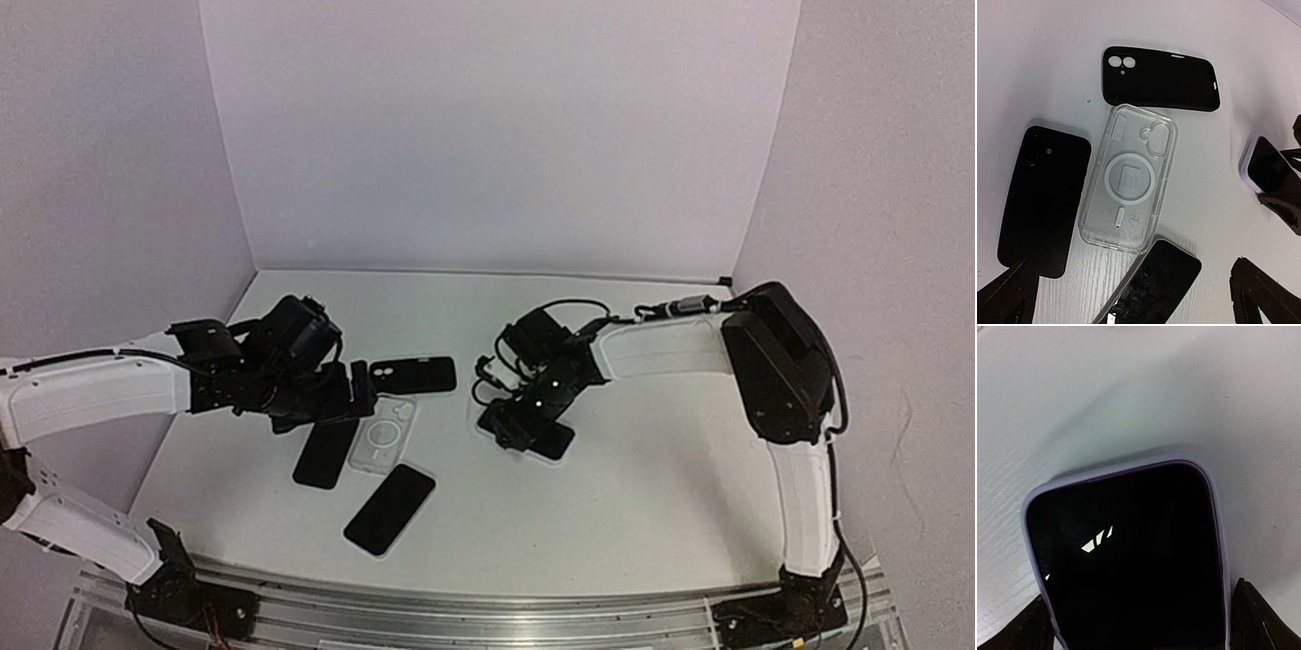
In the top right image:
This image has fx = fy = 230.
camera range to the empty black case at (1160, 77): 27.0 cm
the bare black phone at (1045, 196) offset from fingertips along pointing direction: 11.6 cm
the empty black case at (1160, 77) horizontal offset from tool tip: right by 3.3 cm
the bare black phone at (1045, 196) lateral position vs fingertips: left by 8.6 cm
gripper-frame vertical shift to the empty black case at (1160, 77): up by 6.1 cm
